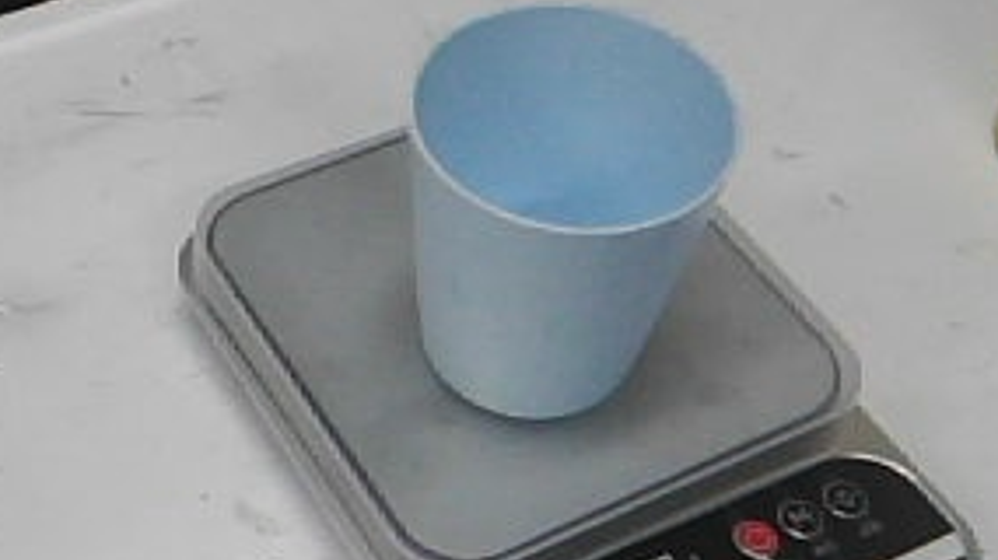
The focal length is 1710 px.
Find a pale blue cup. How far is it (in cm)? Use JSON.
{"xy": [572, 127], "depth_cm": 43.1}
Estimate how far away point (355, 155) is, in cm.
49.9
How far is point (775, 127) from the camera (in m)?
0.570
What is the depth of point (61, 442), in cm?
48.2
